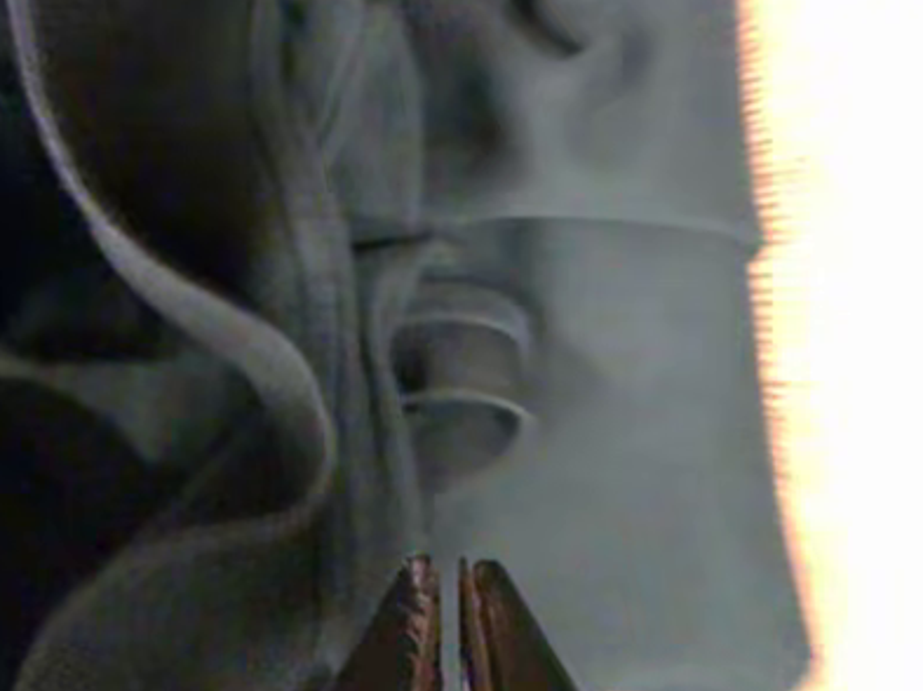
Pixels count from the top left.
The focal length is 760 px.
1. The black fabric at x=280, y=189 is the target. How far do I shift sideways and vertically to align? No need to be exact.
left 3 cm, then up 3 cm
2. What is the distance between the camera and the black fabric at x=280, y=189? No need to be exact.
14 cm
